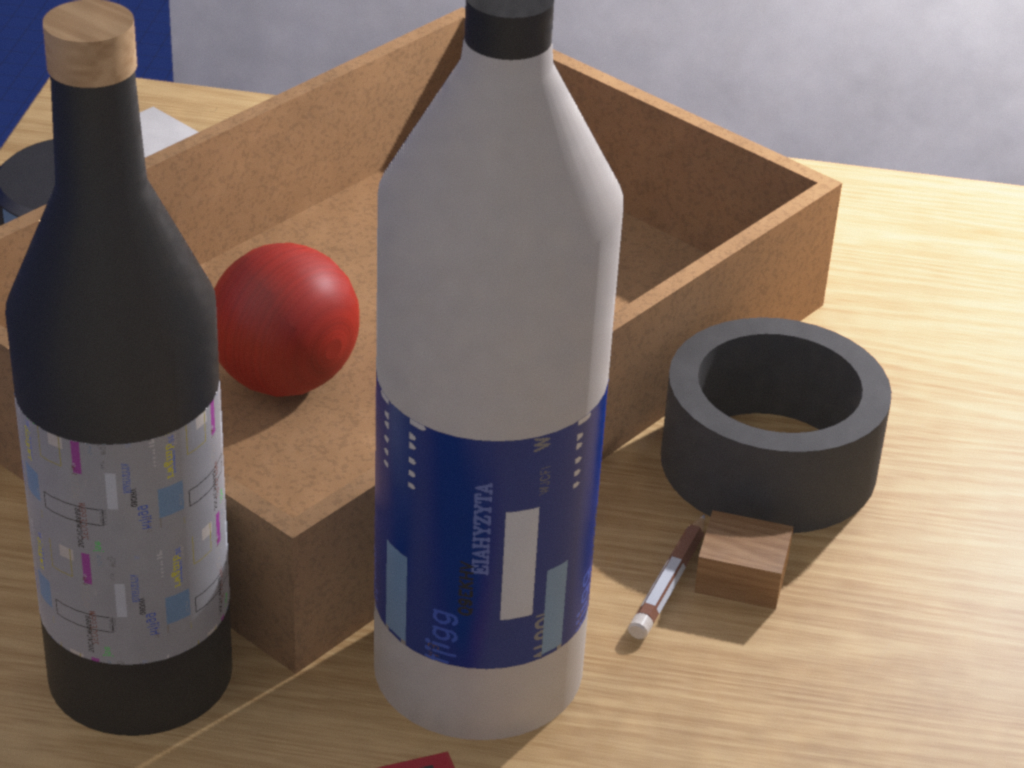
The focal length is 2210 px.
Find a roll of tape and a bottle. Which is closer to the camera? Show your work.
Roll of tape: at (784, 386), depth ≈ 106.5 cm
Bottle: at (118, 410), depth ≈ 78.9 cm
Compare the depths: 78.9 < 106.5
Closer: bottle
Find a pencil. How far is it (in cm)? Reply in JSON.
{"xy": [667, 580], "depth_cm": 96.4}
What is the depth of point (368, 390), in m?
1.072
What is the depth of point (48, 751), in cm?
87.9
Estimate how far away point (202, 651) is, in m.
0.879
